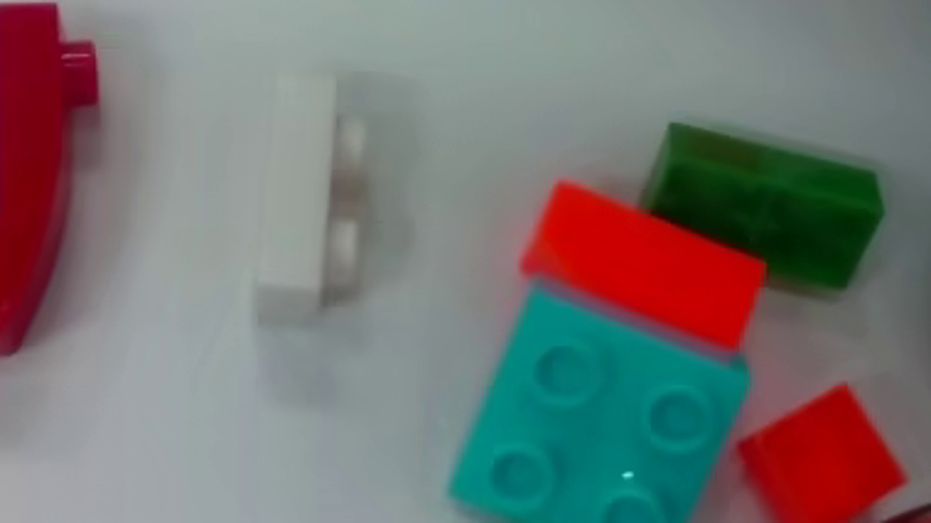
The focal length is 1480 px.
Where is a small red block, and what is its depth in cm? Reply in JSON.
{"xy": [620, 256], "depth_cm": 20.4}
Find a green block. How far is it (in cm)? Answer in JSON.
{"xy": [799, 212], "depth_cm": 21.0}
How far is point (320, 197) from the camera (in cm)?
20.4
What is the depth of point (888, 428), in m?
0.216
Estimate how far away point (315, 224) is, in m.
0.203
